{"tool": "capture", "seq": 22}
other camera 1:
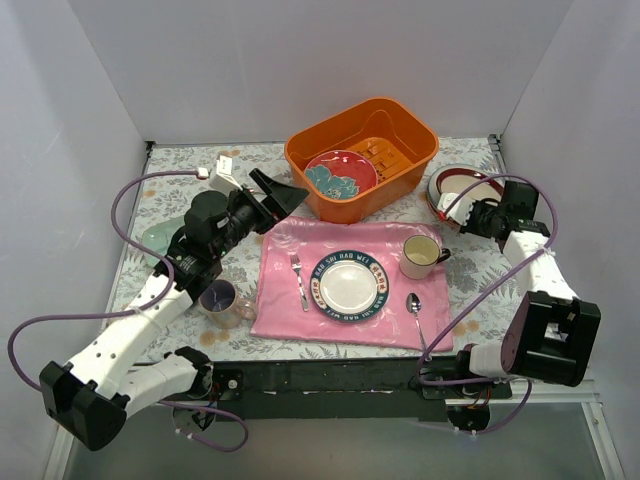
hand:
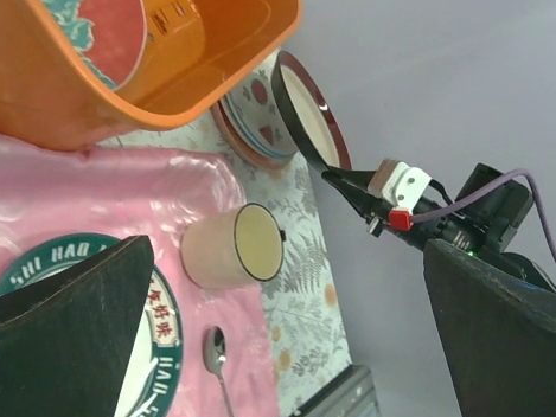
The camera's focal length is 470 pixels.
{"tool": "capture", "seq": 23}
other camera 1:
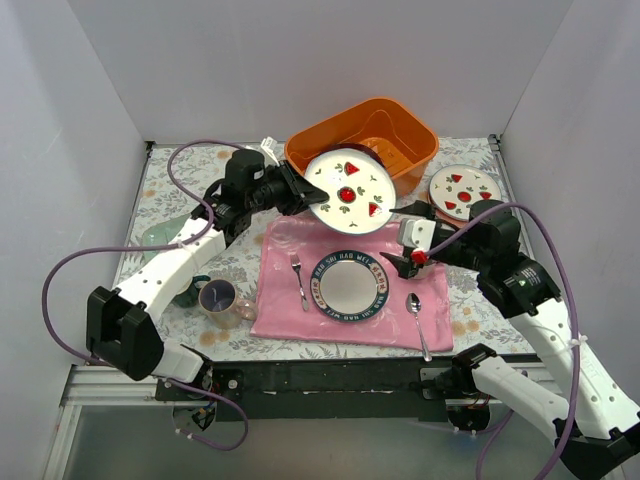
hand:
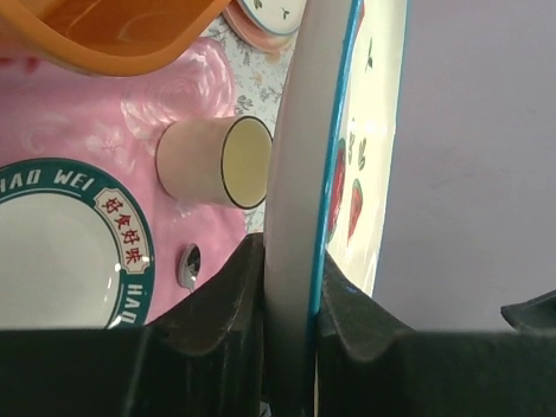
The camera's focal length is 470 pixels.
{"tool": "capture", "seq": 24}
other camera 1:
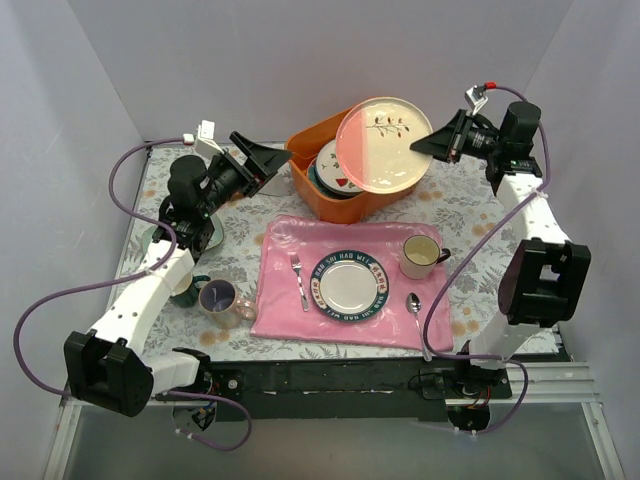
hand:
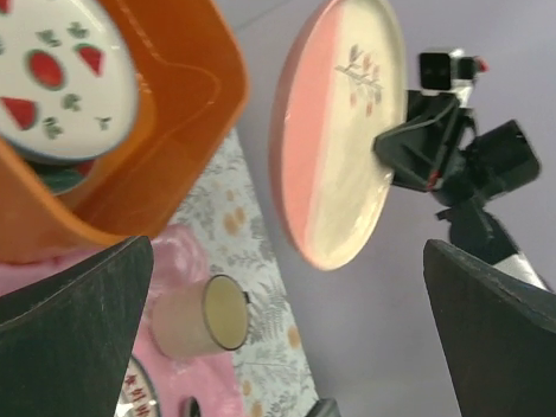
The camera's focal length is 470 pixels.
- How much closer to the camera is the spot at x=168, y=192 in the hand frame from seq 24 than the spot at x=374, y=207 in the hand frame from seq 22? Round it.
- 3 inches
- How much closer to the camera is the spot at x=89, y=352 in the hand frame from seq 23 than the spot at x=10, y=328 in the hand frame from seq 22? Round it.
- 2 inches
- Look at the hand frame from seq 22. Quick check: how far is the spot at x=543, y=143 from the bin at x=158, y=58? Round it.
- 22 inches
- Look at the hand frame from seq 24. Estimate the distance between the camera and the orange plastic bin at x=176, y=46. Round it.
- 24 inches
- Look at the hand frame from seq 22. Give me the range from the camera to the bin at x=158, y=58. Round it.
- 21 inches
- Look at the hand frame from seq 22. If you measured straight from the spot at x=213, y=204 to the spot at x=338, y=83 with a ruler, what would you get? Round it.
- 15 inches
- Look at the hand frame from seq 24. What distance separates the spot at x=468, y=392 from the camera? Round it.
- 4 inches
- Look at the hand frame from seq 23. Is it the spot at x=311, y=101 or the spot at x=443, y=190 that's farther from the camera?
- the spot at x=443, y=190
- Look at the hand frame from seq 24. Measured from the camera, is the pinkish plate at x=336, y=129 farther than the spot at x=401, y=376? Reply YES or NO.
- NO
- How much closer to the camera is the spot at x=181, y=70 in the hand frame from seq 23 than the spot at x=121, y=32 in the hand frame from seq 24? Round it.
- 7 inches
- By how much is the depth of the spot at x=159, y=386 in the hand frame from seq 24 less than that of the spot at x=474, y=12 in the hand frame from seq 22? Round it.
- 7 inches
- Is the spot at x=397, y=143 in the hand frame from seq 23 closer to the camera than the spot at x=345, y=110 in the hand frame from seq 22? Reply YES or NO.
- YES
